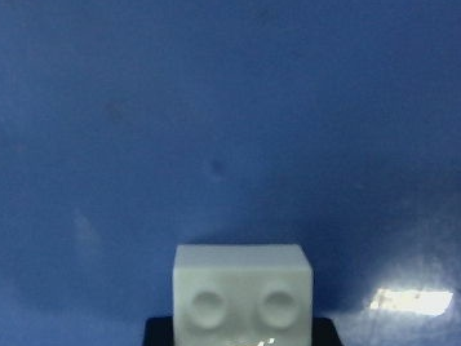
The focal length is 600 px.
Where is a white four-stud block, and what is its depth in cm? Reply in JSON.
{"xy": [242, 324], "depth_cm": 13.6}
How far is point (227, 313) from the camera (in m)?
0.136
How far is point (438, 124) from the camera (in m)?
0.149
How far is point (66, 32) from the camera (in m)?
0.148
